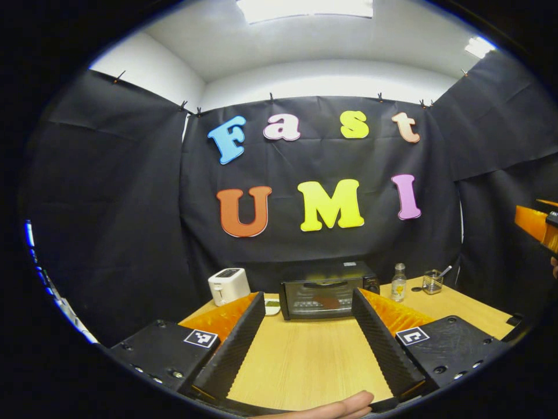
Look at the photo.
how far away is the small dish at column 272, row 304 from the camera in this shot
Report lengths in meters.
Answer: Roughly 0.704 meters.
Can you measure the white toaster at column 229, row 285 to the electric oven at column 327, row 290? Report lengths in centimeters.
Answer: 38.7 centimeters
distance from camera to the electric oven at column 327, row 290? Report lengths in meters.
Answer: 0.525 meters or so.
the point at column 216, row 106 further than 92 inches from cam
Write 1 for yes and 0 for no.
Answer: 0
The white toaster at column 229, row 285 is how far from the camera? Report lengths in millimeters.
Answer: Depth: 671 millimeters.
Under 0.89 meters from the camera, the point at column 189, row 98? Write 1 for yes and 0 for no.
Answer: 0
